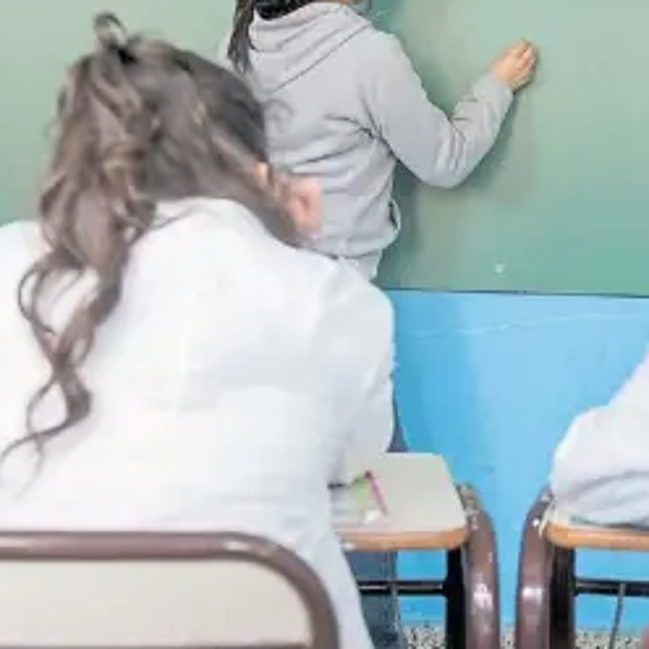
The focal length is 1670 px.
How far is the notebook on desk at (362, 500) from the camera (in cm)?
201.3
